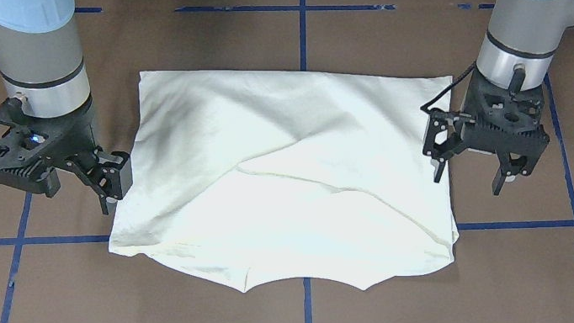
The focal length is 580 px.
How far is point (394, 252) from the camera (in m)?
0.809
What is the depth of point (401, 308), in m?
0.792
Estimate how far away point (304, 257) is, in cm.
80.8
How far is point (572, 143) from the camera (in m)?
0.917
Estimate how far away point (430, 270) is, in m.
0.811
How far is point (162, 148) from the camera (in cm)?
84.4
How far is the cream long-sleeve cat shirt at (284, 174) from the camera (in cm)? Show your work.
True size ≈ 32.3 cm
Edges: (284, 70), (284, 277)
Size in pixels = 277 - 70 = 207 px
Distance = focal length · true size / size in pixels = 580 · 32.3 / 207 = 90.5 cm
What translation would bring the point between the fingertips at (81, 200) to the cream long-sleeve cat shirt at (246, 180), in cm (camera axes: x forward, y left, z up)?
10.0, -19.0, 2.1
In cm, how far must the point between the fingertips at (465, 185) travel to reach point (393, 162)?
13.3
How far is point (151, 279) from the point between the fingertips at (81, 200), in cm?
14.8
